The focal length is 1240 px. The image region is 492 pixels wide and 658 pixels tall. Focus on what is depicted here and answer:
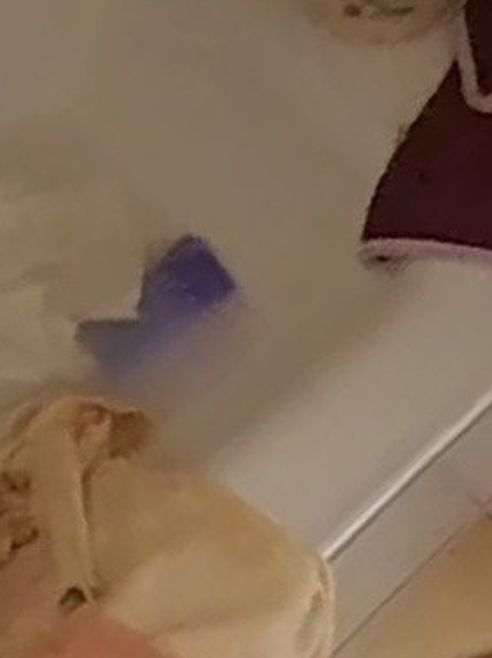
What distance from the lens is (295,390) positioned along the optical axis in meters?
0.861

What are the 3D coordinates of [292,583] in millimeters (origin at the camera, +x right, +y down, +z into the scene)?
(20, 111, 546)

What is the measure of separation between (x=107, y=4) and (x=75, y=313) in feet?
0.650

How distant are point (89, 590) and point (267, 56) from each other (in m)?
0.377

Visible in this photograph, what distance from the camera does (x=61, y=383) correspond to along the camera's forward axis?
73.2 cm

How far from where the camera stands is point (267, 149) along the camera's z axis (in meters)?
0.795

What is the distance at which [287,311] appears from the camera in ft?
2.732

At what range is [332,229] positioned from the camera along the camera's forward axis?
0.808 meters

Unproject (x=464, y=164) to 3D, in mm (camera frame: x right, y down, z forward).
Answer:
(114, -85, 636)

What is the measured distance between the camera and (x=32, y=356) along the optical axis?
2.414 ft

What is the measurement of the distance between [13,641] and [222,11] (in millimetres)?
405

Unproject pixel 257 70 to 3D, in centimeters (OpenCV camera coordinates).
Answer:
(0.7, -16.4, 77.8)

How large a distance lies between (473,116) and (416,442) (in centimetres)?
31.4

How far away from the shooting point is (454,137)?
2.077 feet

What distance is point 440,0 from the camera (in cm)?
64.8

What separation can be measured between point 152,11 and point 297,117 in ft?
0.370

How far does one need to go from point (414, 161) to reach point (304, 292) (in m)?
0.202

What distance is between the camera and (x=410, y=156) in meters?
0.641
